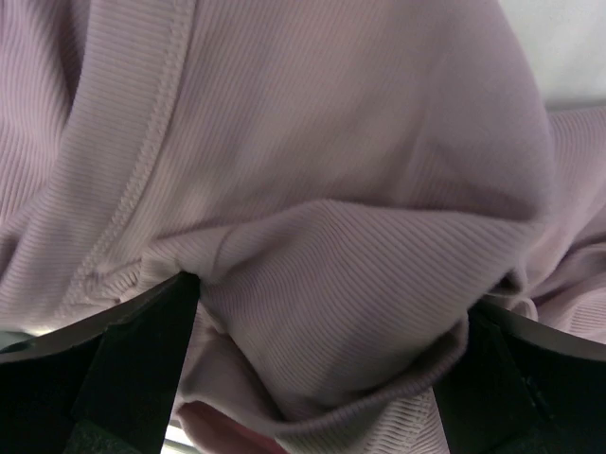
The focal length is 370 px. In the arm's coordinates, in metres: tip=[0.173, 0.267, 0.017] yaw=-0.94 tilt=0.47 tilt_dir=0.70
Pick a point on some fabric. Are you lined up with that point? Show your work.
Fabric: at (331, 266)
Going straight down, the gripper lands at: (302, 279)
Gap right in the picture ~ 0.010 m
Gap up in the picture ~ 0.027 m
Picture right, in the arm's axes = (cos(yaw), sin(yaw)) = (cos(-0.94), sin(-0.94)) = (0.590, -0.808)
Picture up, in the arm's axes = (-sin(yaw), cos(yaw)) = (0.808, 0.590)
Move = gap right * picture right + gap up * picture up = 0.010 * (0.590, -0.808) + 0.027 * (0.808, 0.590) = (0.028, 0.008) m
Target = tip + move = (0.173, 0.267) + (0.028, 0.008) = (0.201, 0.275) m
Distance to move = sqrt(0.028**2 + 0.008**2) = 0.029 m
Lined up (within 0.02 m)? 0.029 >= 0.02, so no
